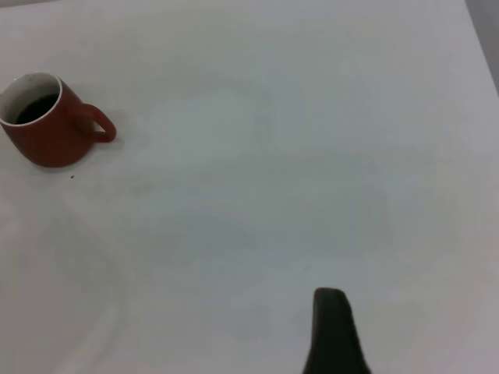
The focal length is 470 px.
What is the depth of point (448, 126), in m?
0.567
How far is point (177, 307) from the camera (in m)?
0.496
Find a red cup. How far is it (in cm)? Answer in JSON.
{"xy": [43, 125], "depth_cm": 54.4}
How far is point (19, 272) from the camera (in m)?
0.537
